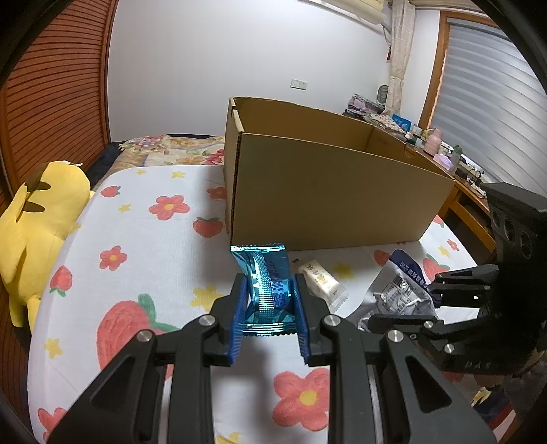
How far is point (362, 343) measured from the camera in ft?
0.207

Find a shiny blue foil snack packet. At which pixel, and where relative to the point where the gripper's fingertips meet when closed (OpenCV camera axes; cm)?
[265, 283], offset (-0.3, -0.2, -1.4)

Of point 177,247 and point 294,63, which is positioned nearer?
point 177,247

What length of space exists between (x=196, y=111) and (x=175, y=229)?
192.1 cm

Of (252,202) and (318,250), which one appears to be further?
(318,250)

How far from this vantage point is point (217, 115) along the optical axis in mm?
1772

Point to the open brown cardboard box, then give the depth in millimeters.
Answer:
(342, 195), 184 millimeters

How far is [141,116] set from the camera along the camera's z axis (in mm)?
1524

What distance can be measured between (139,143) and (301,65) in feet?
5.359

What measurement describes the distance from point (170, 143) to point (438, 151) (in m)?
1.921

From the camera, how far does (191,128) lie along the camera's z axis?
1780mm

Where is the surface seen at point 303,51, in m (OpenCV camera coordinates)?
(0.303, -1.687, 1.476)

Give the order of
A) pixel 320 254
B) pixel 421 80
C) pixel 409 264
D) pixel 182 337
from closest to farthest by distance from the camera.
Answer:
pixel 182 337
pixel 409 264
pixel 320 254
pixel 421 80

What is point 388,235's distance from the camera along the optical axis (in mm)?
253

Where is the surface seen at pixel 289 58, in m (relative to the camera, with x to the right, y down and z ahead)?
(0.170, -1.590, 1.518)

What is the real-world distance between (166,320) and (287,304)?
103 mm

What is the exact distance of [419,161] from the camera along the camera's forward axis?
0.278 meters

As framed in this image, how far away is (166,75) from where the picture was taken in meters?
1.343

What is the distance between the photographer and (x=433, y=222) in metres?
0.357
